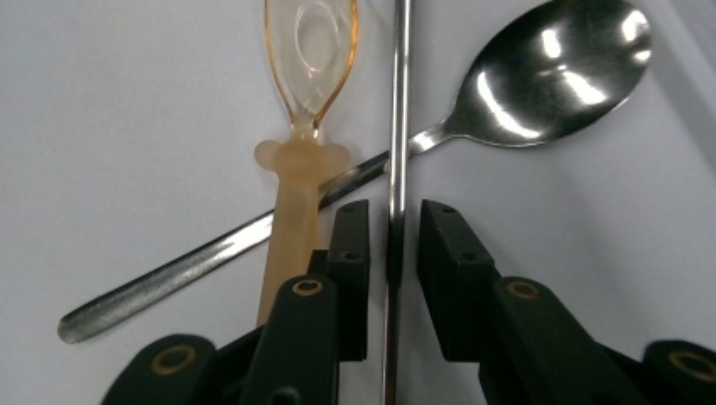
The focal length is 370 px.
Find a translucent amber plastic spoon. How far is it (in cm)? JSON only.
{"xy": [311, 26], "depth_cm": 11.2}
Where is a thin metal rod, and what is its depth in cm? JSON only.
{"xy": [401, 56], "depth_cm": 10.8}
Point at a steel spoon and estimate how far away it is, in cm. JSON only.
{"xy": [556, 71], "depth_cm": 10.0}
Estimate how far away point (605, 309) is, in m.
0.110
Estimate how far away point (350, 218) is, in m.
0.091
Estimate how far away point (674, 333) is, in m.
0.110
